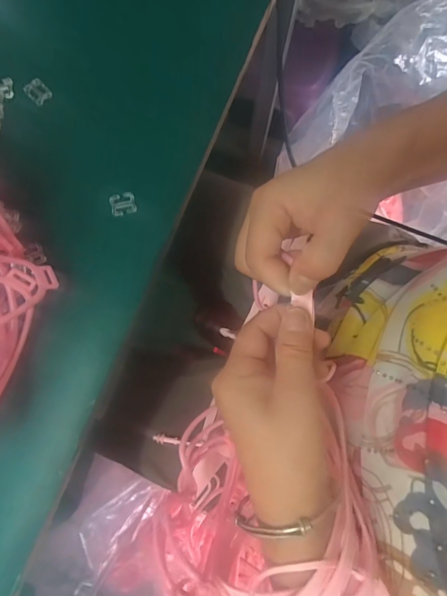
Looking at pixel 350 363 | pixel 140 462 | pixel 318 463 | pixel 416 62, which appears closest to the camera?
pixel 318 463

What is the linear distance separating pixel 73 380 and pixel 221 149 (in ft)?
2.198

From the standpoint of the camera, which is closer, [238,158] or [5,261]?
[5,261]

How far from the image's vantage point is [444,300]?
0.779ft

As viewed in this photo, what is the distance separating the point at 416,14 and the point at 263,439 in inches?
20.66

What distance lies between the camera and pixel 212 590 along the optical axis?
21.0 centimetres

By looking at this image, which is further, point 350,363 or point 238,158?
point 238,158

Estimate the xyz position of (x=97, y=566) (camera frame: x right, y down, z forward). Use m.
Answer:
(-0.151, 0.322, 0.442)

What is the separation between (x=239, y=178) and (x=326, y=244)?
819 mm

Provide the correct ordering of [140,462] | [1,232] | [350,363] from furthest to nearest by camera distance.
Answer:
[140,462], [350,363], [1,232]

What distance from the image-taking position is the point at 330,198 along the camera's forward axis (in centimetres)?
20.5

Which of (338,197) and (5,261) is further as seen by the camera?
(5,261)

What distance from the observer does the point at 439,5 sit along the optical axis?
1.448ft

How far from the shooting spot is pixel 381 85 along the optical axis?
0.501m

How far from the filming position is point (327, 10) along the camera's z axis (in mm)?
612

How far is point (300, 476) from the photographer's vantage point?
18.9cm

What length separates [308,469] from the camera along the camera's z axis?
19.1 centimetres

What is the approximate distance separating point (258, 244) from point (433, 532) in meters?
0.183

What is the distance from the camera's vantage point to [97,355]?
2.880 feet

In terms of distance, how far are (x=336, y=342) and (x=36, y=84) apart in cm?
33.6

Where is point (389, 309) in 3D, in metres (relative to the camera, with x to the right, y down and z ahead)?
(0.133, 0.009, 0.296)

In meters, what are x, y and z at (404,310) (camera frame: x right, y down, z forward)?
(0.129, 0.009, 0.265)

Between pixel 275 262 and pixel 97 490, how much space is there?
58.5cm
